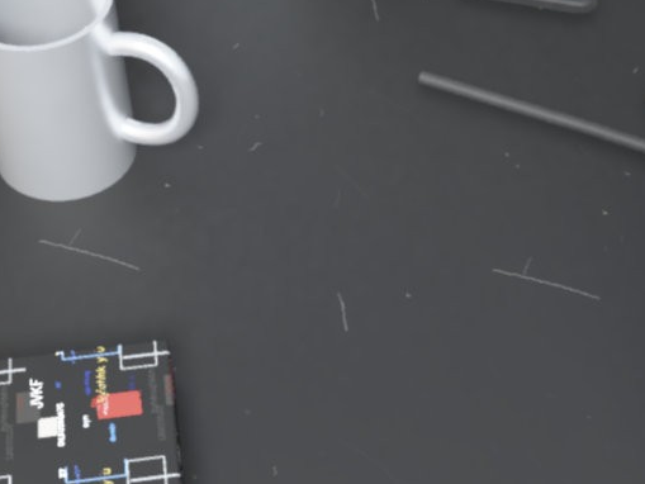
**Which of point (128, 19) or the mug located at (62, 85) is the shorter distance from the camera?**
mug located at (62, 85)

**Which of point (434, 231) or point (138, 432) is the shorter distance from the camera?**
point (138, 432)

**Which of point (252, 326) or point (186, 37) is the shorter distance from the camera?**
point (252, 326)

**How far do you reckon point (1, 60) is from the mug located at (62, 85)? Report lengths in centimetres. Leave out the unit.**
2.7

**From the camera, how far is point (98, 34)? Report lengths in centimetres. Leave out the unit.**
59.5

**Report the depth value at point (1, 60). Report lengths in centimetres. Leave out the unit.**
58.7

